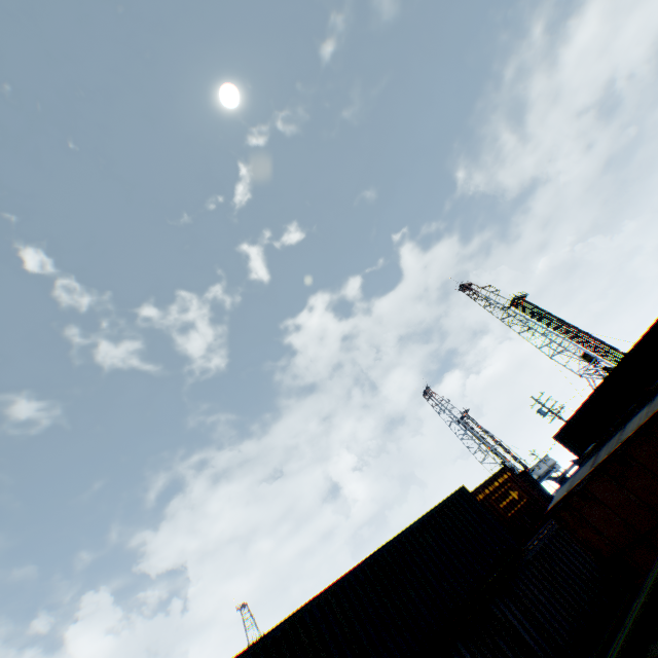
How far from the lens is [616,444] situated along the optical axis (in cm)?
888

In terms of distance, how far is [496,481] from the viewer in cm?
1783

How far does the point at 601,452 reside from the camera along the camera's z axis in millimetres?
9609

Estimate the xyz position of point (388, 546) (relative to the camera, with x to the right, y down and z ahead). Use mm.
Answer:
(2124, 7812, 11820)

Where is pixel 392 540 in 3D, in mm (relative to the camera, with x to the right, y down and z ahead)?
(2309, 7716, 12016)

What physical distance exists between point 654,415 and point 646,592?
771cm

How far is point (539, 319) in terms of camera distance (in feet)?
177

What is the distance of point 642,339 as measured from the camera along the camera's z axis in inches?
792

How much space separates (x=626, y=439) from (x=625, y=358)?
16.7 metres

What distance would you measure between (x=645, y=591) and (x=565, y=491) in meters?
9.51

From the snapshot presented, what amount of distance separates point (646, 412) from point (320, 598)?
10.7 m

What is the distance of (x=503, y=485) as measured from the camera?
1767 centimetres

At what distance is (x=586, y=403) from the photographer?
23.3 meters

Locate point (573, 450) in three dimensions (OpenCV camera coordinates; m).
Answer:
(18.29, 9.12, 24.64)

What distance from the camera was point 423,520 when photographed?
12.8 metres

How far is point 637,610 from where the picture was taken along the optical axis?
244cm
